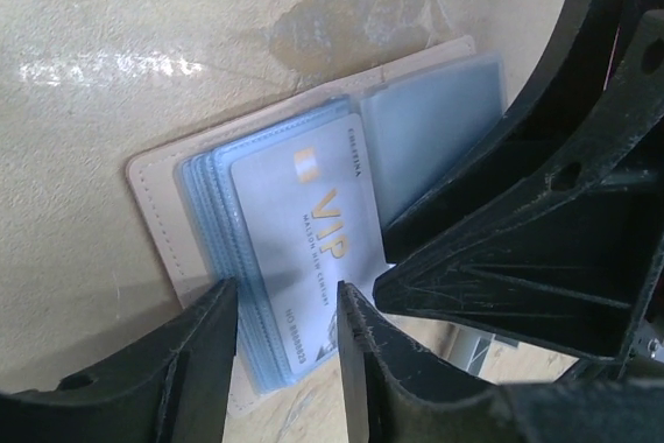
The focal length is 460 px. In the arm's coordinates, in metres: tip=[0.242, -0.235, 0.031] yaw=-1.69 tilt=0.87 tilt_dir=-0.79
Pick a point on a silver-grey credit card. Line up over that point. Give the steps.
Silver-grey credit card: at (309, 224)
Where the gripper would land: (273, 284)
Gap right in the image ≈ 0.016 m
Gap up in the image ≈ 0.019 m
Image right, in the arm's axes = (cos(yaw), sin(yaw)) = (cos(-1.69), sin(-1.69)) = (-0.119, -0.993)
Image up, in the arm's axes = (-sin(yaw), cos(yaw)) = (0.993, -0.119)
Move = gap right × image right + gap up × image up = 0.016 × (-0.119, -0.993) + 0.019 × (0.993, -0.119) = (0.017, -0.018) m
Target = tip + move = (0.242, -0.235) + (0.017, -0.018) = (0.259, -0.253) m
Distance to move = √(0.017² + (-0.018)²) = 0.025 m
Lined up before moving (within 0.02 m)? 0.025 ≥ 0.02, so no
